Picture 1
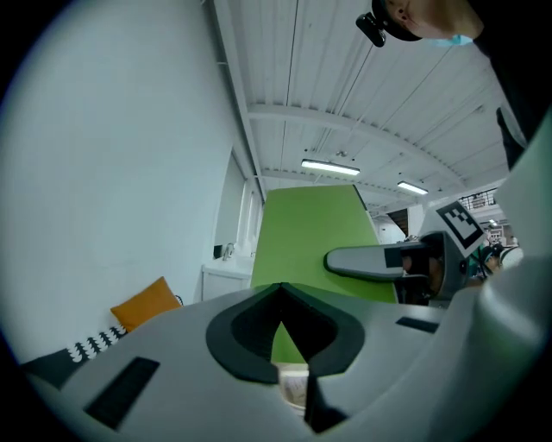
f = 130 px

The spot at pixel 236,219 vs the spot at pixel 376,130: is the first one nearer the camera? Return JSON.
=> {"result": false}
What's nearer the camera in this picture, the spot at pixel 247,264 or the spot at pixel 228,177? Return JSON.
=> {"result": "spot at pixel 247,264"}
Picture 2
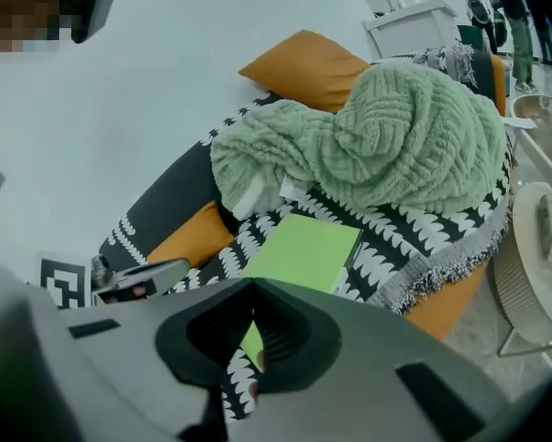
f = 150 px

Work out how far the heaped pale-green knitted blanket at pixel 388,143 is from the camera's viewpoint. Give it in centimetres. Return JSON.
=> {"result_cm": 16}
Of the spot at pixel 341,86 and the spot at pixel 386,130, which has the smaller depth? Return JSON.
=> {"result": "spot at pixel 386,130"}
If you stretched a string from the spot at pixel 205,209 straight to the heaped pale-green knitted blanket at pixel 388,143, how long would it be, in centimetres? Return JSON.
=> {"result_cm": 47}
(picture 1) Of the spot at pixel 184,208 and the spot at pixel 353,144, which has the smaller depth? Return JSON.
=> {"result": "spot at pixel 184,208"}
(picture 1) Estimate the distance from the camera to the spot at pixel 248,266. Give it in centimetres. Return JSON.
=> {"result_cm": 153}
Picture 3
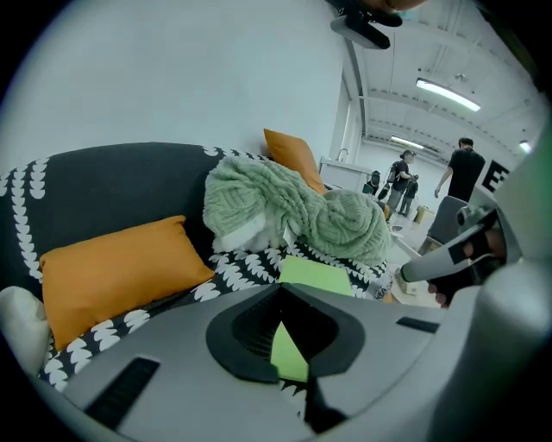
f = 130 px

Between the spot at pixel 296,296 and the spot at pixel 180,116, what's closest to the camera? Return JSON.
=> {"result": "spot at pixel 296,296"}
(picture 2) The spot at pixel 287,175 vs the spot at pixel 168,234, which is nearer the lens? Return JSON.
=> {"result": "spot at pixel 287,175"}
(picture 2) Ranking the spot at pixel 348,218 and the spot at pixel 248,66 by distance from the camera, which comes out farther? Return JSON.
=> {"result": "spot at pixel 248,66"}
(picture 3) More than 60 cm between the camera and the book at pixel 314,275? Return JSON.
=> {"result": false}
